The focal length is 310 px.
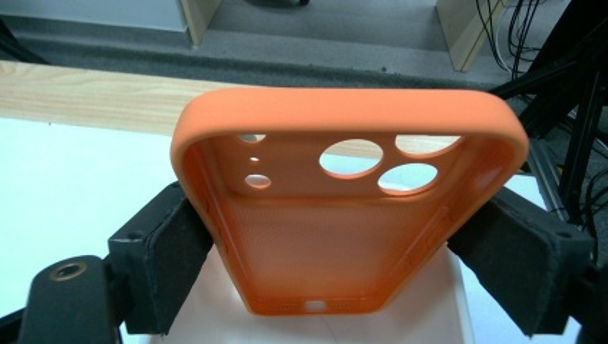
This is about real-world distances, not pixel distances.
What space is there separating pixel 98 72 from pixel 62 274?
34.6 cm

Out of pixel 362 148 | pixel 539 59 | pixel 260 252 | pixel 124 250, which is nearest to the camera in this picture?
pixel 124 250

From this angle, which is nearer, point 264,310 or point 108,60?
point 264,310

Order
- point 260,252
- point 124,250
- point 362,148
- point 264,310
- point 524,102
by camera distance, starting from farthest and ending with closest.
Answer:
point 524,102, point 362,148, point 264,310, point 260,252, point 124,250

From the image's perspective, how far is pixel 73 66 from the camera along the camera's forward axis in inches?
50.70

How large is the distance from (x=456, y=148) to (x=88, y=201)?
242mm

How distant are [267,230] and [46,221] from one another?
20.1 centimetres

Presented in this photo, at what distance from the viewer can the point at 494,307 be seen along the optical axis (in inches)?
7.14

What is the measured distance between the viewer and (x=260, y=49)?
1.381 metres

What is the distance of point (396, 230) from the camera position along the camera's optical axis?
95 mm

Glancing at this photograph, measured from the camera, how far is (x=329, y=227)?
3.68 inches

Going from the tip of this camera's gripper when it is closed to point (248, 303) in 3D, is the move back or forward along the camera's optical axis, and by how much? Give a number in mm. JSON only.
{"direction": "forward", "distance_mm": 43}

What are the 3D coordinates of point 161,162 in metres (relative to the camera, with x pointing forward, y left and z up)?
(0.242, 0.111, 0.007)

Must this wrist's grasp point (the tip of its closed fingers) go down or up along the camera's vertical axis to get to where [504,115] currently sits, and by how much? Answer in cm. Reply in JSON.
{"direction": "up", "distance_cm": 1.7}

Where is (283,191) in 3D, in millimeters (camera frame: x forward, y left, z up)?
(82, 5, -5)

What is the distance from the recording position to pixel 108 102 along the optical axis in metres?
0.302

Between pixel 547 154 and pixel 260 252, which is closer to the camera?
pixel 260 252

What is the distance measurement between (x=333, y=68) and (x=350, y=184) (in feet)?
4.347

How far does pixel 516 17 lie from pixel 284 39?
3.144 ft

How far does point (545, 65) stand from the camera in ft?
3.119

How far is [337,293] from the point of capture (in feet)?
0.535

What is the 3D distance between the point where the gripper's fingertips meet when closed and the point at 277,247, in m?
0.027

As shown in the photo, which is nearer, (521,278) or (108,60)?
(521,278)

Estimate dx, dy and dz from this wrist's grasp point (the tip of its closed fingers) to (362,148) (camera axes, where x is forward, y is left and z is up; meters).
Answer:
(0.151, -0.041, 0.026)

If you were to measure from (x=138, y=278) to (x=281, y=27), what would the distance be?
1583 millimetres

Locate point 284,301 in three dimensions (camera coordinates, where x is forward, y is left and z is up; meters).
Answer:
(0.168, 0.010, -0.070)

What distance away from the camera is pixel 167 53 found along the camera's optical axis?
1.348 m
